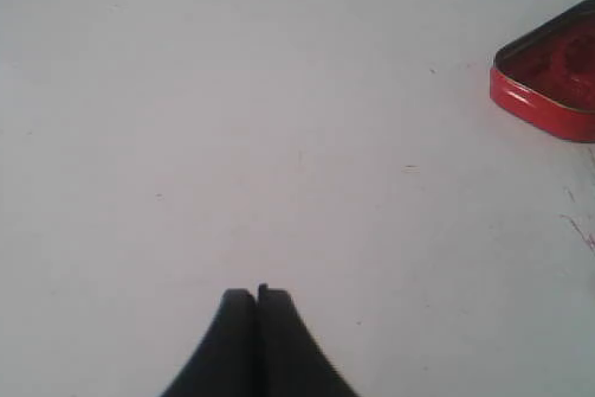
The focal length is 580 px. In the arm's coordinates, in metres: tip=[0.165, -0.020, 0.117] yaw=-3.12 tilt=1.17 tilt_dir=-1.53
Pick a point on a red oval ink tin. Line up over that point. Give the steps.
Red oval ink tin: pixel (561, 77)
Spot straight below the gripper: below the image
Gap right in the image ≈ 0.185 m
Gap up in the image ≈ 0.237 m
Image right, in the arm's axes = (cos(yaw), sin(yaw)) = (cos(-3.12), sin(-3.12)) = (-1.000, -0.022)
Image up, in the arm's axes = (-sin(yaw), cos(yaw)) = (0.022, -1.000)
Move = gap right · image right + gap up · image up = 0.185 · (-1.000, -0.022) + 0.237 · (0.022, -1.000) = (-0.180, -0.241) m
New position = tip + move = (0.165, -0.020) + (-0.180, -0.241) = (-0.015, -0.261) m
Distance to move = √((-0.180)² + (-0.241)²) = 0.301 m
Already lined up (within 0.02 m)? 0.301 ≥ 0.02, so no
